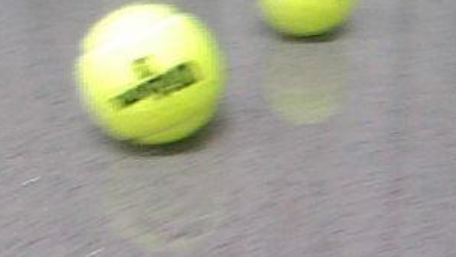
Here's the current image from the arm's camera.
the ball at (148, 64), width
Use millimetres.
70 mm
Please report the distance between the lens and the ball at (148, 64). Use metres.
0.340 m
